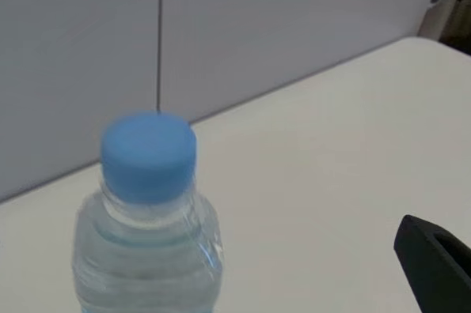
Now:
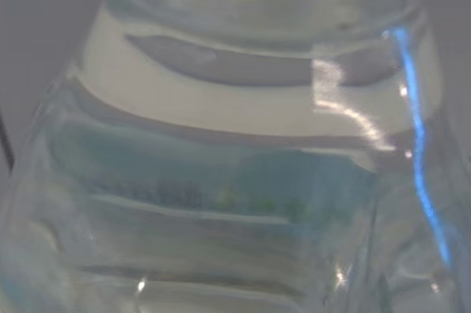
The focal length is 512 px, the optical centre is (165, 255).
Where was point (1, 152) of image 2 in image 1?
out of view
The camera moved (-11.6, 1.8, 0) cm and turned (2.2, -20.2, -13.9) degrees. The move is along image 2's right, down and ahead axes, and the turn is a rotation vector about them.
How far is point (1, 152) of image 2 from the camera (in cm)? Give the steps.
In image 1: out of view, so can't triangulate
Depth ≈ 34.8 cm
